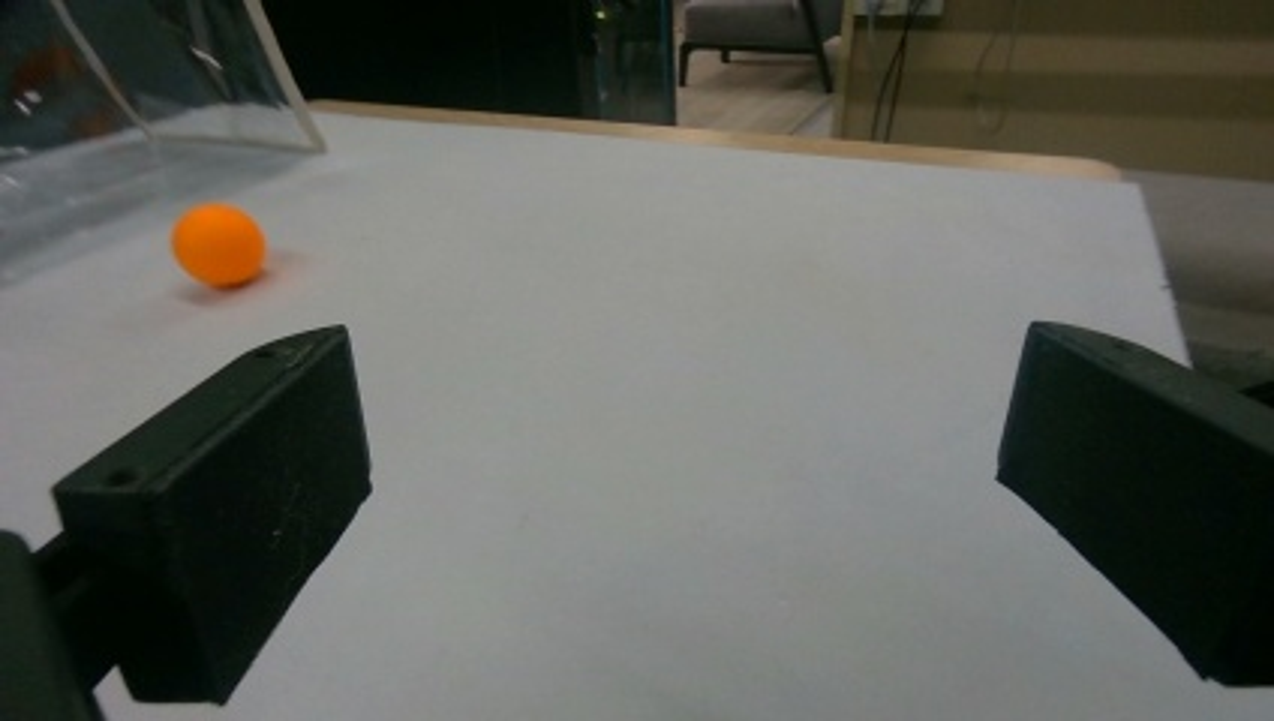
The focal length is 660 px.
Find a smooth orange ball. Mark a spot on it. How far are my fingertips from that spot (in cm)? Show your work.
Where the fingertips would meet: pixel (687, 398), depth ≈ 11.2 cm
Smooth orange ball: pixel (217, 238), depth ≈ 31.0 cm
Forward = object depth − fingertip depth = 31.0 − 11.2 = 19.8 cm
Right of the fingertips ≈ -20.9 cm
Down from the fingertips ≈ -6.4 cm
Total distance = √(forward² + right² + down²) = √(19.8² + (-20.9)² + (-6.4)²) = 29.5 cm
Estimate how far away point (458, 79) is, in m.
1.45
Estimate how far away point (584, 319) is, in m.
0.28
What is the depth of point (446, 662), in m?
0.15
